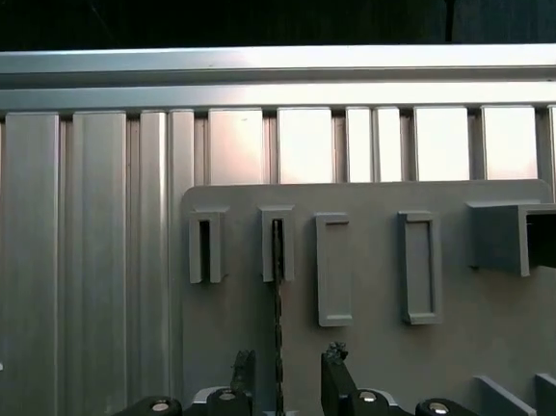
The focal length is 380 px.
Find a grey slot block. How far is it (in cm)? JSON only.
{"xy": [418, 226], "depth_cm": 20.2}
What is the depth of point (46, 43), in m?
1.067
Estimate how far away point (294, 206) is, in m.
0.210
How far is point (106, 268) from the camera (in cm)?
21.5
